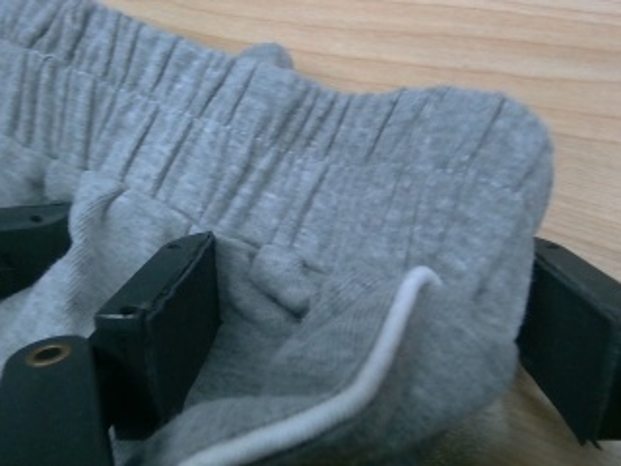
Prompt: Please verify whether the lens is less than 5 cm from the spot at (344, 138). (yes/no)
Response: no

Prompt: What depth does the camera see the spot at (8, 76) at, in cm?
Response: 11.4 cm

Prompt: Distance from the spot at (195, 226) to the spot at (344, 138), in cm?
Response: 4.1 cm

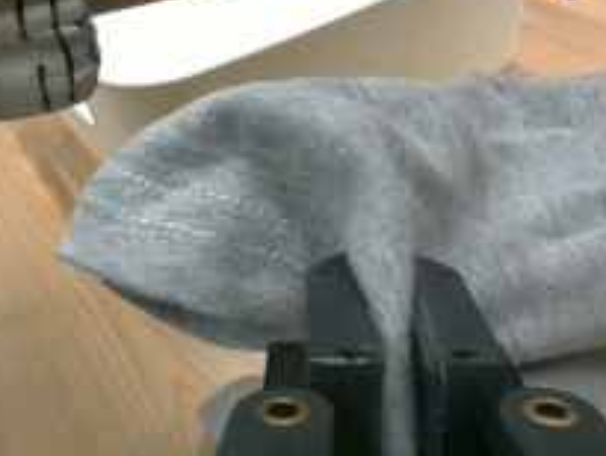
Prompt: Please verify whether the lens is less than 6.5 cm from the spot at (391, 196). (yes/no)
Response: no

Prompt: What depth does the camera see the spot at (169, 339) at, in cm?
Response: 28.9 cm

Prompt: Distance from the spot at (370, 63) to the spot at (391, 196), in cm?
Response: 24.9 cm

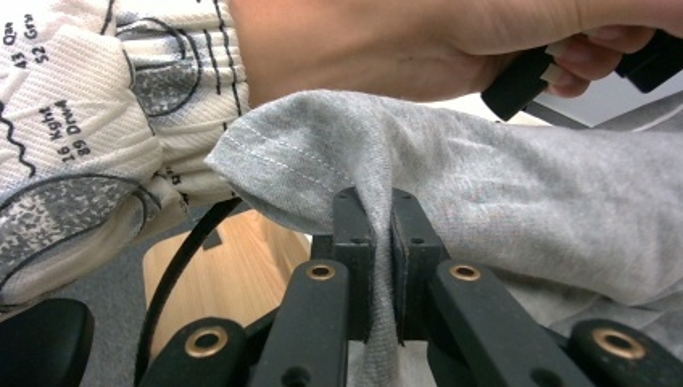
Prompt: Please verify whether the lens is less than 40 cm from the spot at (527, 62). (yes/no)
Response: yes

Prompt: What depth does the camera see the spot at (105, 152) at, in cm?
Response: 13.8 cm

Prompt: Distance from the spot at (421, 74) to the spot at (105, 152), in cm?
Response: 15.2 cm

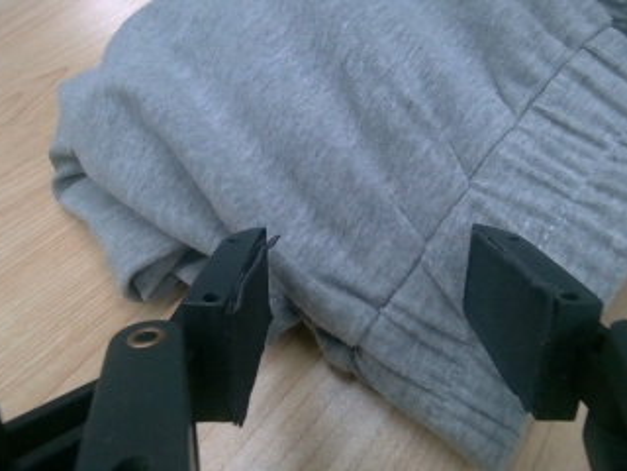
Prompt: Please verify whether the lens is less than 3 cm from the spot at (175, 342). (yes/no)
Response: no

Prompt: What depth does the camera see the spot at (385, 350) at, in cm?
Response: 9.5 cm

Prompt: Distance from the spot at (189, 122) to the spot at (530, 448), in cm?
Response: 11.3 cm

